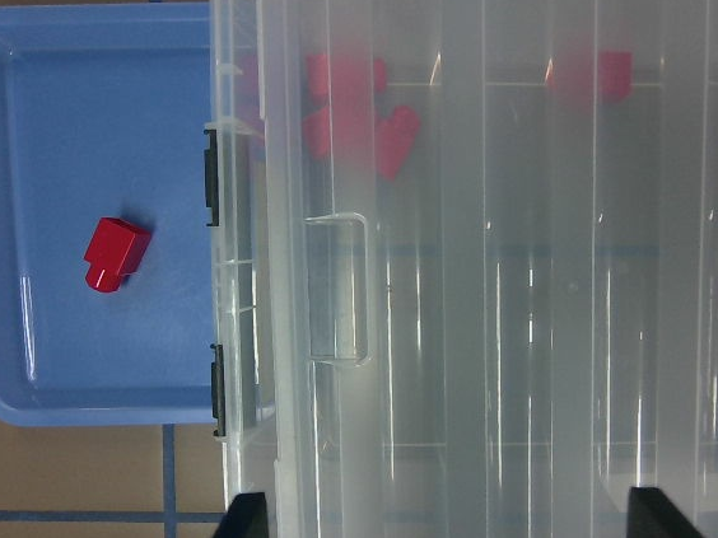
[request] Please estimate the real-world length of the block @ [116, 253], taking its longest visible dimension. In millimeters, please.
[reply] Maybe 60 millimeters.
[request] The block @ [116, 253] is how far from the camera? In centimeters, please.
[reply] Estimated at 46.3 centimeters.
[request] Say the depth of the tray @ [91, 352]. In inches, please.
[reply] It's about 19.5 inches away.
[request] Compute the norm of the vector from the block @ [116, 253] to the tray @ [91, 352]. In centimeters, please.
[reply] Estimated: 9.5 centimeters.
